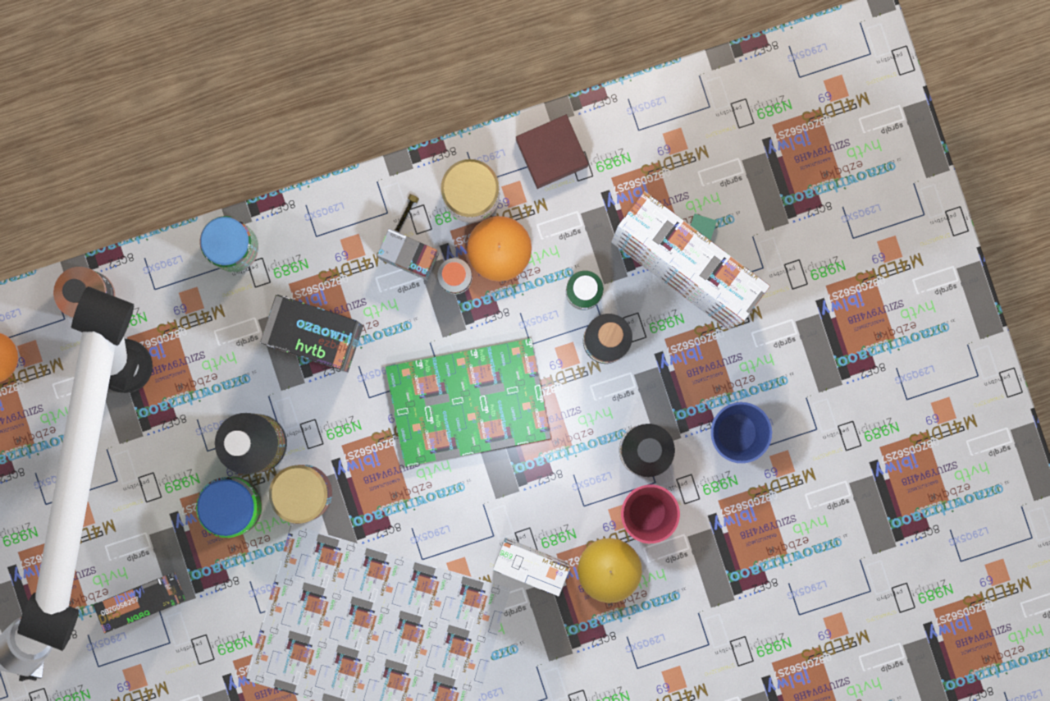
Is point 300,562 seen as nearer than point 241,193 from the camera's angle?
Yes

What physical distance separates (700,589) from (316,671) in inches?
20.06

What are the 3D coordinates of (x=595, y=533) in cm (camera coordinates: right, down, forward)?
(9.1, 23.7, 407.5)

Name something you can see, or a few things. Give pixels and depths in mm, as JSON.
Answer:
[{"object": "jar", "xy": [229, 244], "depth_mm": 3950}, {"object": "box", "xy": [531, 566], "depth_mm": 3890}]

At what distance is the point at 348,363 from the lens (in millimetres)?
4015

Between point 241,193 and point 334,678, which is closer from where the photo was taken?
point 334,678

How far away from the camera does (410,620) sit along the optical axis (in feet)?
13.356

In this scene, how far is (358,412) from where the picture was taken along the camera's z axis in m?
4.079

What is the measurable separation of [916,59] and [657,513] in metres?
0.681

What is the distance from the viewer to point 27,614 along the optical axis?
3.760 m

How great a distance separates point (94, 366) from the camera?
3.702 meters

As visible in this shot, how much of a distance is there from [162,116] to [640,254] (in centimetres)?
107.0

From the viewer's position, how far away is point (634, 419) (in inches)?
160.59

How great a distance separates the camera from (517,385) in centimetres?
405.6

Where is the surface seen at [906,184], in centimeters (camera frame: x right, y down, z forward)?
(49.7, -21.6, 408.8)

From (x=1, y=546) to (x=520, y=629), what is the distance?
0.682 m

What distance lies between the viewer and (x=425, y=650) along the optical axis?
13.352ft
